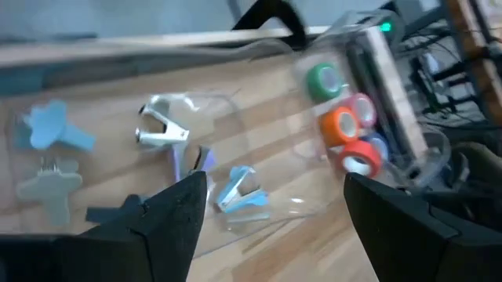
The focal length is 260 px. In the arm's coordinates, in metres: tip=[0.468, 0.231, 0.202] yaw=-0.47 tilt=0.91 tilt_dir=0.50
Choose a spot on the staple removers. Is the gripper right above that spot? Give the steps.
Staple removers: at (174, 134)
Where the gripper would land: (153, 216)
Gap right in the image ≈ 0.004 m
Gap up in the image ≈ 0.082 m
Image right, in the arm's axes = (cos(yaw), sin(yaw)) = (cos(-0.47), sin(-0.47)) = (0.892, -0.453)
Image up, in the arm's axes = (-sin(yaw), cos(yaw)) = (0.453, 0.892)
Move = gap right × image right + gap up × image up = 0.004 × (0.892, -0.453) + 0.082 × (0.453, 0.892) = (0.041, 0.071) m
Goal = tip + move = (0.468, 0.231) + (0.041, 0.071) = (0.509, 0.302) m
Distance to move = √(0.041² + 0.071²) = 0.082 m
Lined up (within 0.02 m)? 0.082 ≥ 0.02, so no
